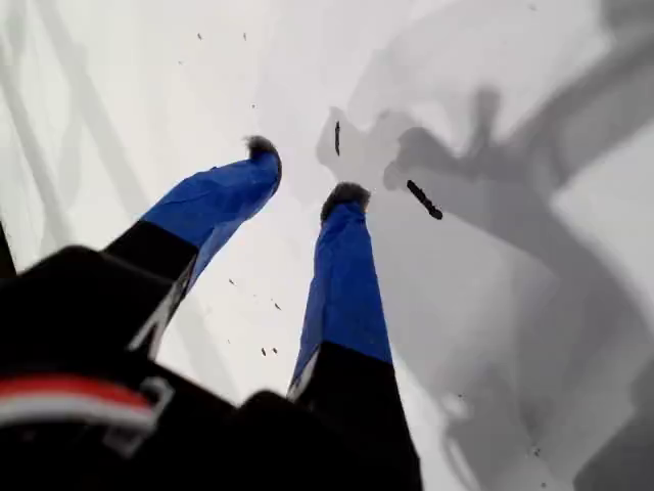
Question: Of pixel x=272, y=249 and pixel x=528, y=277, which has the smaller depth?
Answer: Pixel x=528, y=277, by the look of it.

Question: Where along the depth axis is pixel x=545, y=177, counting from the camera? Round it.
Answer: Around 14 centimetres.

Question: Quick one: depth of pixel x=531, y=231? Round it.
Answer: It's roughly 14 centimetres from the lens.

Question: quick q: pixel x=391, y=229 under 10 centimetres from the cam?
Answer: Nope.

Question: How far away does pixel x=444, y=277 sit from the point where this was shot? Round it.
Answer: 17 centimetres or so.

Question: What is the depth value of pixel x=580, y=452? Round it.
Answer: It's about 15 centimetres away.

